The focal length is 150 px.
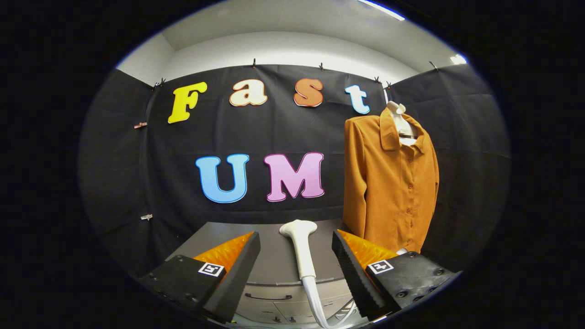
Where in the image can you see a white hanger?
(400,119)

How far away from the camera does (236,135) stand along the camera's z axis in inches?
30.91

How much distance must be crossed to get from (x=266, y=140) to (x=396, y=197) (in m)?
0.71

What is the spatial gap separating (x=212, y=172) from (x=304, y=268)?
2.458 ft

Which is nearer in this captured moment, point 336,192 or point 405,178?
point 405,178

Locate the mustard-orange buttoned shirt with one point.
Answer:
(388, 183)

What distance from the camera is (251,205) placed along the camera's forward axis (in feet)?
2.67

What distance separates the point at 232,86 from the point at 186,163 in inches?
24.61

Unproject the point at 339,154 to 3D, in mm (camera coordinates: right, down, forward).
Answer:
(280, -116, 918)

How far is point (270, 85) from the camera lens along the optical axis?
2.639 ft

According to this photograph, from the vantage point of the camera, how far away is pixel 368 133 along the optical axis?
372 millimetres

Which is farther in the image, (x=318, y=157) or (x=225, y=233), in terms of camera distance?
(x=318, y=157)

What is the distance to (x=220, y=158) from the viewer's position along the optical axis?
0.77 m

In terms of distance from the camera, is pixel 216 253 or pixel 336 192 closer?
pixel 216 253

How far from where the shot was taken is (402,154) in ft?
1.20

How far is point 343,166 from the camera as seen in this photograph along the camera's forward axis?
3.034 feet

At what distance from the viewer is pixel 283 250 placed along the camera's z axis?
0.34m

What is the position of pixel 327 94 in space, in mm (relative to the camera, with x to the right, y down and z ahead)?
(220, -605, 894)

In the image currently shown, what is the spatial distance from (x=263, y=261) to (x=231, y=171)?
2.042 ft
